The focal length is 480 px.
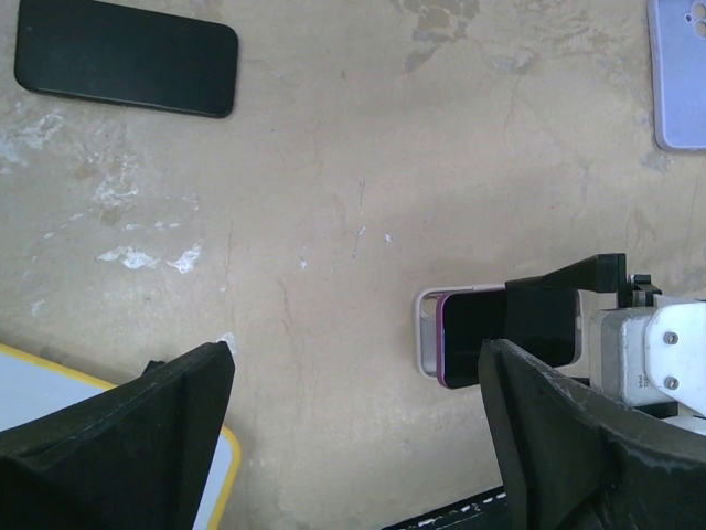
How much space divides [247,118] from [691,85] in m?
0.413

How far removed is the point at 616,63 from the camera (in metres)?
0.423

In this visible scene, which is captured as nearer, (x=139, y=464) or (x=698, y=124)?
(x=139, y=464)

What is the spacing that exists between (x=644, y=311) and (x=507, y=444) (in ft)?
0.404

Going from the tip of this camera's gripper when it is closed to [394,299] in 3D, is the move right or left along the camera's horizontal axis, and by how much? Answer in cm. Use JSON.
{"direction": "right", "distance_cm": 3.3}

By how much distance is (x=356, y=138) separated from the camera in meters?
0.386

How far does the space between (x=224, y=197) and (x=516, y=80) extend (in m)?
0.269

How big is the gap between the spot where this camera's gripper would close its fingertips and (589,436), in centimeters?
8.3

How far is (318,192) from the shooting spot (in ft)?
1.247

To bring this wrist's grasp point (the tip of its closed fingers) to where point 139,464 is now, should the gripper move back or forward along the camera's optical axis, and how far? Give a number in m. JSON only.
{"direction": "back", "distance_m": 0.056}

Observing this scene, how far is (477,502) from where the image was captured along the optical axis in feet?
1.291

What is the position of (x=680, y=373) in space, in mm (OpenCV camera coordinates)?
(139, 46, 192)

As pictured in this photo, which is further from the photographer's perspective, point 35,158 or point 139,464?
point 35,158

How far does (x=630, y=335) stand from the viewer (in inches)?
7.78

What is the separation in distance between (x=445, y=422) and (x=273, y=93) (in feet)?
0.988

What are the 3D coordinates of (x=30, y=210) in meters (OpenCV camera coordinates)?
(-0.229, -0.039, 0.350)

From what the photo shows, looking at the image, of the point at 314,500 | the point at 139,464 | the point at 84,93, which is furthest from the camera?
the point at 314,500

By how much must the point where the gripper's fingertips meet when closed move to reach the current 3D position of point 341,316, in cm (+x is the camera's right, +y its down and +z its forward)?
(-1.0, 1.5, 23.3)

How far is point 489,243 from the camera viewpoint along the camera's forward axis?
0.401 meters

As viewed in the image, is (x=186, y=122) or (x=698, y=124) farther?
(x=698, y=124)

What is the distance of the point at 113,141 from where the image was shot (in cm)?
35.9

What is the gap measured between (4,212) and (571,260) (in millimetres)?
447

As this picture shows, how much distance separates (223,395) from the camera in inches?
5.57

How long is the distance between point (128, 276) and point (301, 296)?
12.7 cm

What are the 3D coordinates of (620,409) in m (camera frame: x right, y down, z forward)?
(0.052, 0.028, 0.087)

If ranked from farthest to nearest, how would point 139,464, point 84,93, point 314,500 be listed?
1. point 314,500
2. point 84,93
3. point 139,464

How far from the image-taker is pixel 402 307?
38.8 centimetres
